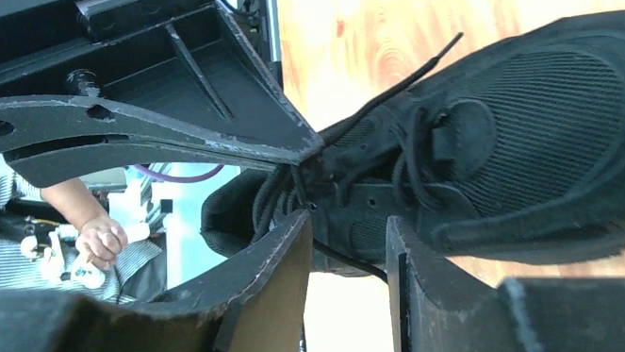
How long is a straight line from the fingertips to the shoe @ (560, 150)?
Answer:
3.0 inches
